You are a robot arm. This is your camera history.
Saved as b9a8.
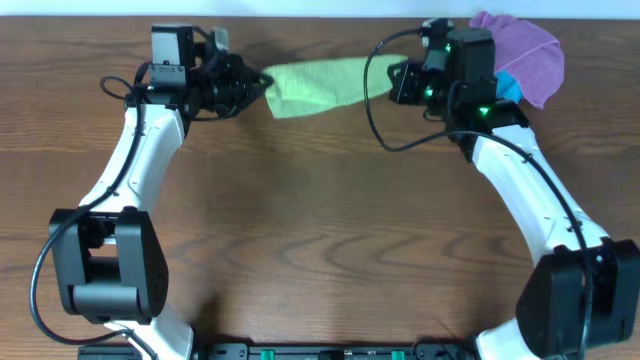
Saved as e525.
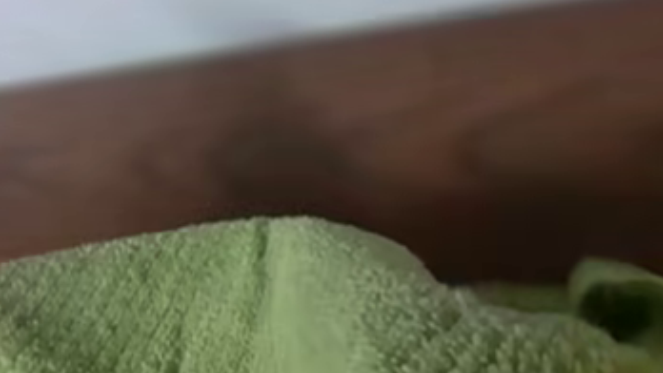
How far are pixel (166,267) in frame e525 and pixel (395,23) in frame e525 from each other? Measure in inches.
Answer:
11 in
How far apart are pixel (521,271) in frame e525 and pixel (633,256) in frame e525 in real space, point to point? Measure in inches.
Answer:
2 in
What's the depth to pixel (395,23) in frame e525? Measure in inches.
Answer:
18 in
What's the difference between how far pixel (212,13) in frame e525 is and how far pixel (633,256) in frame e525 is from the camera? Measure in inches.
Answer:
9 in
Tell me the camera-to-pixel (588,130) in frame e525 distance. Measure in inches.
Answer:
13 in
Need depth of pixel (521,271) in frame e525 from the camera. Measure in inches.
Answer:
12 in
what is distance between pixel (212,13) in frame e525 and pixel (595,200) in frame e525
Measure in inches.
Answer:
14 in
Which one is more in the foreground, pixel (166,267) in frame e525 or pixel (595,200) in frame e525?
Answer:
pixel (166,267) in frame e525
